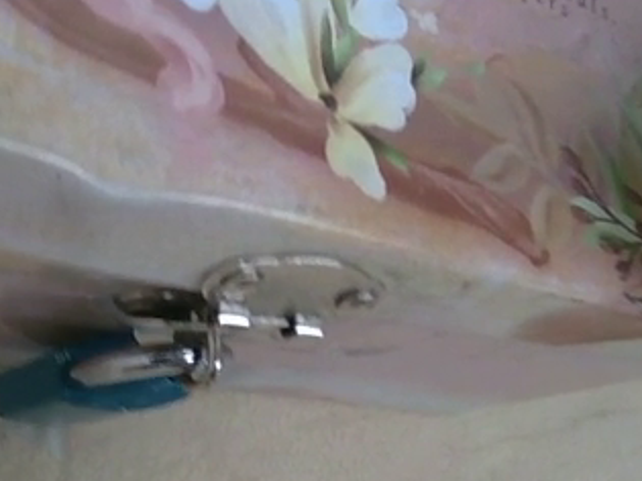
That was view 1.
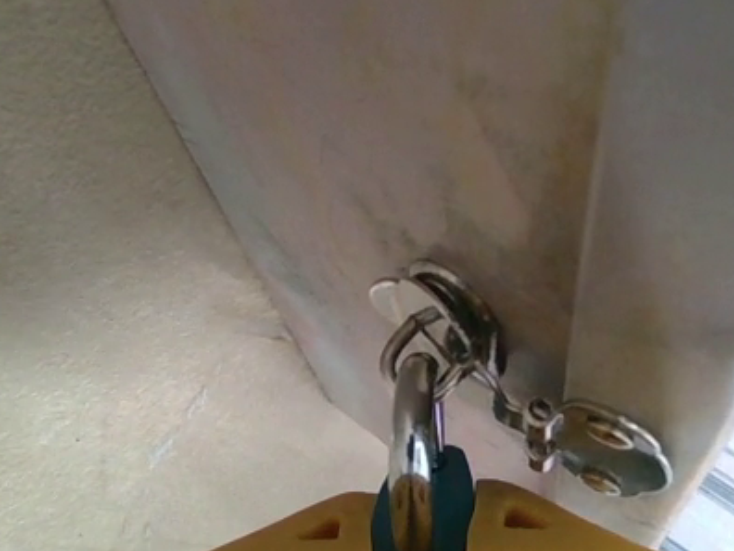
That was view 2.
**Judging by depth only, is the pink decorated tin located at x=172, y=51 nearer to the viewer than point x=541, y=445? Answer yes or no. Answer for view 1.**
Yes.

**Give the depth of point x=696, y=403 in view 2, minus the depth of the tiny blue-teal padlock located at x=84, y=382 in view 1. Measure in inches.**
-1.5 inches.

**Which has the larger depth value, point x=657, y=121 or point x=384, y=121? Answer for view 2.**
Point x=384, y=121.

